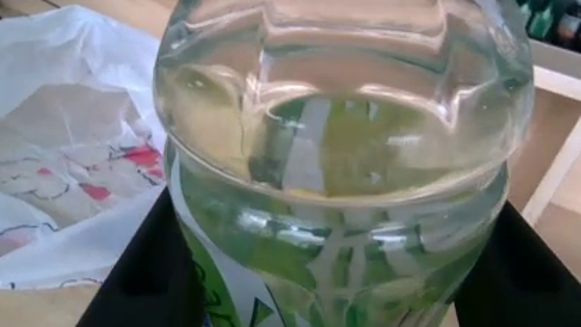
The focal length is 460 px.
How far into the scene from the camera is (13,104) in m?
0.480

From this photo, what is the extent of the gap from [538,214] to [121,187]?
1.431 feet

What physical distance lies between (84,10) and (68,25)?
0.93 inches

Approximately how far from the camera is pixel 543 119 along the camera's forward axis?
0.535 meters

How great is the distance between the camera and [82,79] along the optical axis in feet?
1.751

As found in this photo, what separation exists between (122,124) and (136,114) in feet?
0.062

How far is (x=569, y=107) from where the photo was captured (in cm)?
48.5

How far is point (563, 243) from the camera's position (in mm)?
513

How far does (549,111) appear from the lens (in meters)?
0.527

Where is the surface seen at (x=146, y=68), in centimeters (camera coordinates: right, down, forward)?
(-16.4, -10.8, 52.8)

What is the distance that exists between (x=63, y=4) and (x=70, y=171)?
16.34 inches

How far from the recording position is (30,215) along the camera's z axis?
0.375 m

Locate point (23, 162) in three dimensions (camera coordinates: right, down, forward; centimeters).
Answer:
(-25.8, -0.1, 44.4)

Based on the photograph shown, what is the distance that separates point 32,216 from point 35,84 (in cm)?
19.4

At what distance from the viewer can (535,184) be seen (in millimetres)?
493

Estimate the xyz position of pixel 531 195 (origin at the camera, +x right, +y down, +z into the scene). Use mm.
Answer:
(258, 35, 495)

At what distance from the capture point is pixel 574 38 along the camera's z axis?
4.657ft
